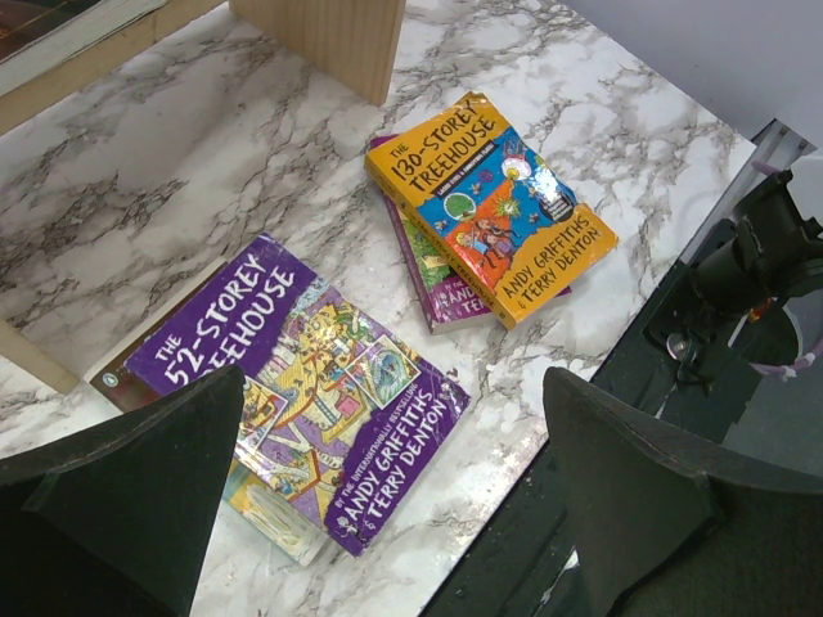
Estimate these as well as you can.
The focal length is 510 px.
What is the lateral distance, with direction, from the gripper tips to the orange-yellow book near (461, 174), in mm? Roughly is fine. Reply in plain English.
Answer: Looks like 47 mm to the right.
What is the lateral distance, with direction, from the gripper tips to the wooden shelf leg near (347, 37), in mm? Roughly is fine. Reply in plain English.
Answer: Looks like 58 mm to the left.
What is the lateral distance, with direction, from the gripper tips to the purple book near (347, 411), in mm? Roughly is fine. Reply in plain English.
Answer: Looks like 39 mm to the left.
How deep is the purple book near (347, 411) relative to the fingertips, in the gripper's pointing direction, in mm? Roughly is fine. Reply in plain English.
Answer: 87 mm forward.
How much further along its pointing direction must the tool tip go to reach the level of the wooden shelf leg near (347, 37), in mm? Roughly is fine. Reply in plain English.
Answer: 433 mm more.
